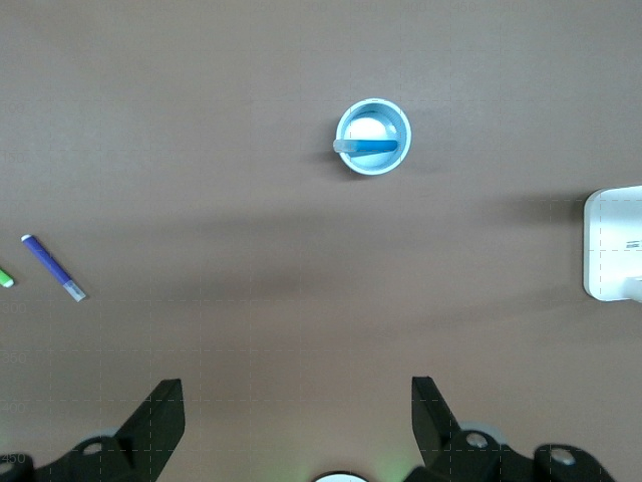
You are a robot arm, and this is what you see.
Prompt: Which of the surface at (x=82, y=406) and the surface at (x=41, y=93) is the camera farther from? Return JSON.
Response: {"value": "surface at (x=82, y=406)"}

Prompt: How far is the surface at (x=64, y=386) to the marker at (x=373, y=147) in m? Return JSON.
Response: {"value_m": 0.669}

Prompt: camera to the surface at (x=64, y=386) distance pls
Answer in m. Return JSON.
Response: {"value_m": 0.680}

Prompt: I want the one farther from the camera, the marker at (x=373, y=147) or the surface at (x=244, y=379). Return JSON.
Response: {"value": "surface at (x=244, y=379)"}

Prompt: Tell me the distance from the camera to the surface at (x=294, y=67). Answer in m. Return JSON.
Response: {"value_m": 0.545}

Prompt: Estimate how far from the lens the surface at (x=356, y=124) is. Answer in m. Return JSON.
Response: {"value_m": 0.540}

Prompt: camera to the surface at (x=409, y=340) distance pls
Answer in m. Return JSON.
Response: {"value_m": 0.624}

